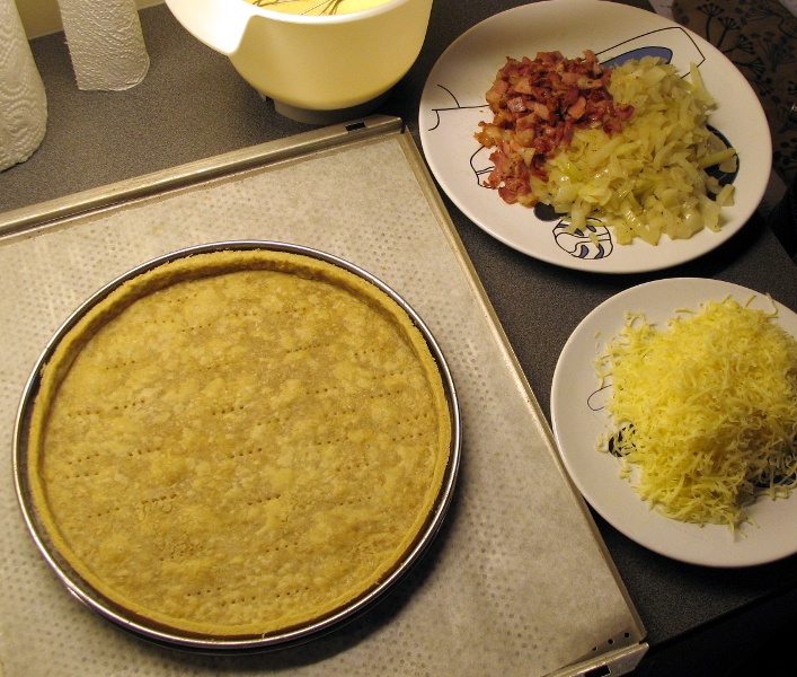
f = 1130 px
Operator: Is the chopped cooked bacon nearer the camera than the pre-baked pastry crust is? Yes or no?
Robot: no
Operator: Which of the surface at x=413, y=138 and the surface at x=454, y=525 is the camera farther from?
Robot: the surface at x=413, y=138
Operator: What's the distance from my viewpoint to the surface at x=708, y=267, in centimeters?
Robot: about 77.7 centimetres
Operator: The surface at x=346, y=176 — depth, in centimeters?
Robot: about 77.8 centimetres
